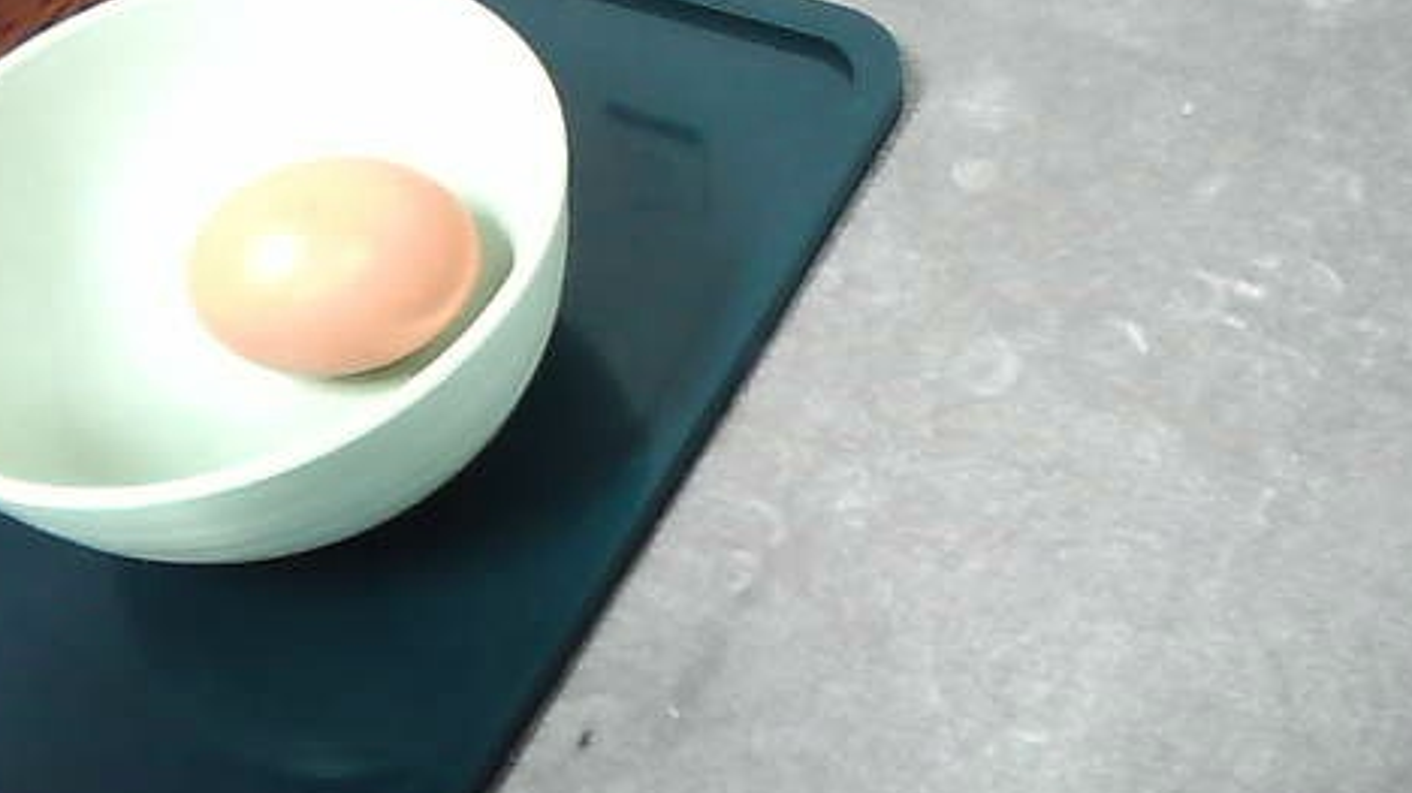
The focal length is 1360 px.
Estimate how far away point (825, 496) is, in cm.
27.8
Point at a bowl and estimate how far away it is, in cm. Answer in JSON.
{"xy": [25, 348], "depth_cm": 26.7}
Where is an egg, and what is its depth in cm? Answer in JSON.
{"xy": [336, 266], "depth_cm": 25.9}
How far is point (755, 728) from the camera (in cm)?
25.5
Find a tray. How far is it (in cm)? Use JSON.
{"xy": [206, 770], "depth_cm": 25.6}
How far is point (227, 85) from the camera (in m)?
0.288
